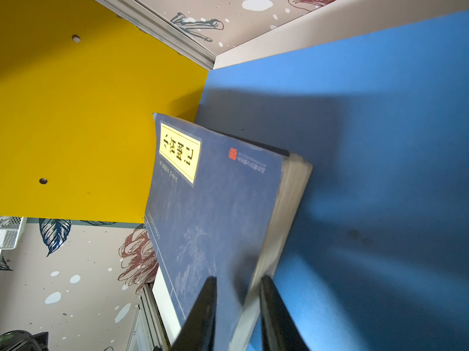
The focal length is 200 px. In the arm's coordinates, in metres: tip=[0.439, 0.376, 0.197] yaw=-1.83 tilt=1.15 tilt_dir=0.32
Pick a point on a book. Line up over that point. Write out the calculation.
Book: pixel (228, 184)
Spot straight below the gripper: (243, 284)
Gap right in the picture: about -0.005 m
Gap up in the picture: about 0.049 m
Picture right, in the arm's axes = (cos(yaw), sin(yaw)) = (cos(-1.83), sin(-1.83)) = (-0.256, -0.967)
Picture up, in the arm's axes = (-sin(yaw), cos(yaw)) = (0.967, -0.256)
Move = gap right * picture right + gap up * picture up = -0.005 * (-0.256, -0.967) + 0.049 * (0.967, -0.256) = (0.049, -0.008) m
Goal = tip + move = (0.439, 0.376) + (0.049, -0.008) = (0.488, 0.368) m
Distance to move = sqrt(0.049^2 + (-0.008)^2) = 0.050 m
Already lined up (within 0.02 m)? 0.050 >= 0.02, so no
